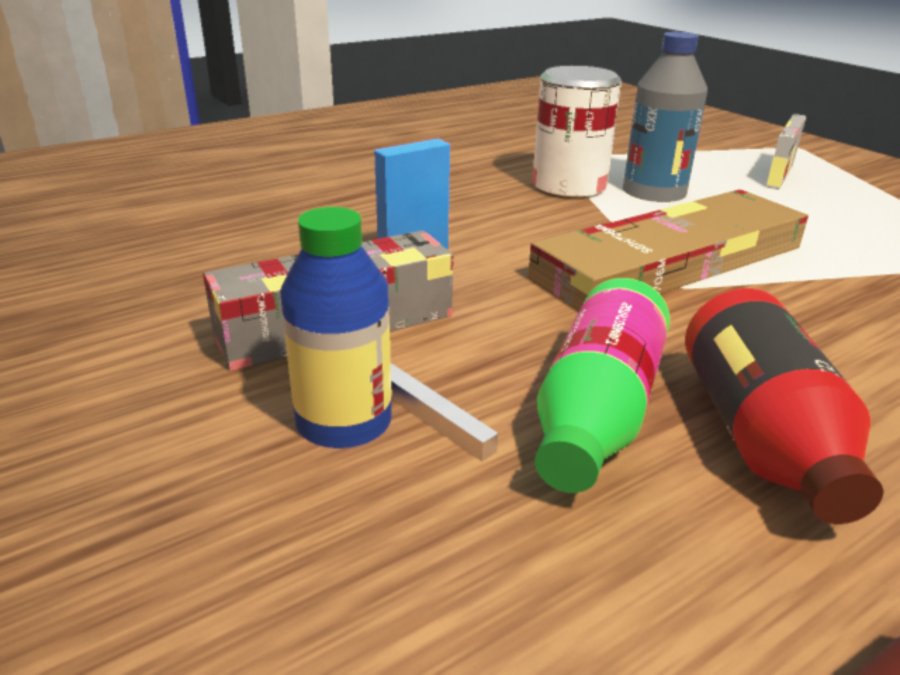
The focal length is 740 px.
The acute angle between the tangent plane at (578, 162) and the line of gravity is 0 deg.
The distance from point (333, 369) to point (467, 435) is 3.1 inches.
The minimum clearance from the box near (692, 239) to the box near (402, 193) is 2.8 inches.
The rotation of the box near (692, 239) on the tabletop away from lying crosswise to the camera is 32 deg.
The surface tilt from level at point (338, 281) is 59 deg.
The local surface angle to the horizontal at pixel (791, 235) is 90 deg.
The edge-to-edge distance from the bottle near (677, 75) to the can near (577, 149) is 0.6 inches.
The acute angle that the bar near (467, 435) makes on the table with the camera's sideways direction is 47 deg.
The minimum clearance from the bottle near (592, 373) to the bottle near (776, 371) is 0.4 inches.
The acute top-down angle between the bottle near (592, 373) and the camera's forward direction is 21 deg.
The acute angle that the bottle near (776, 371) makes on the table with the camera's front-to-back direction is 2 deg.
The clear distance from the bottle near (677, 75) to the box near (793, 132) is 3.4 inches.
